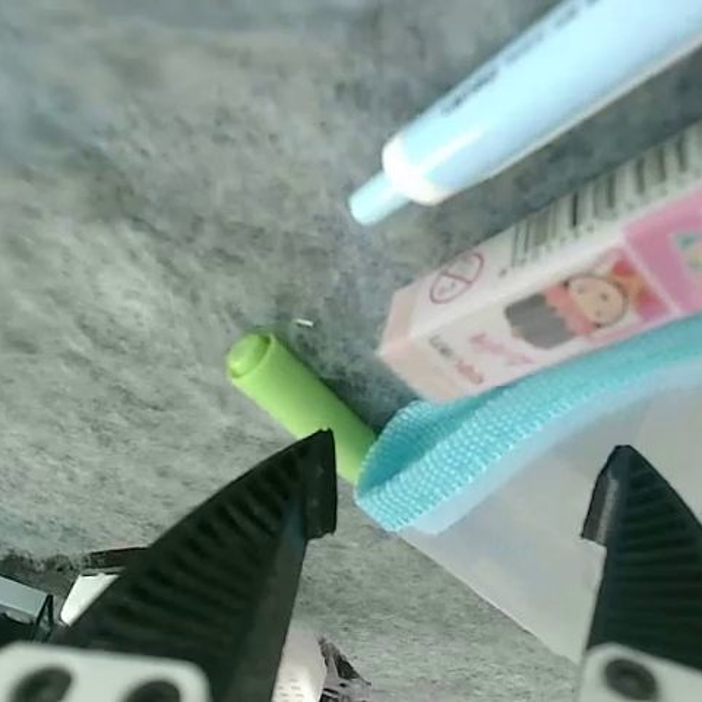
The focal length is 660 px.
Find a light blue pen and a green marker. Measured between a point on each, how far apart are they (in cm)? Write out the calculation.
Light blue pen: at (549, 81), depth ≈ 7.4 cm
Green marker: at (288, 392), depth ≈ 12.0 cm
Gap across the image ≈ 5.2 cm
Depth gap = 12.0 − 7.4 = 4.6 cm
Straight-line distance = √(gap across the image² + depth gap²) = √(5.2² + 4.6²) = 6.9 cm
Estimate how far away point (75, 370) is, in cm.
14.4
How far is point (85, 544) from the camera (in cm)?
22.6
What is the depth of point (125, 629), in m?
0.081
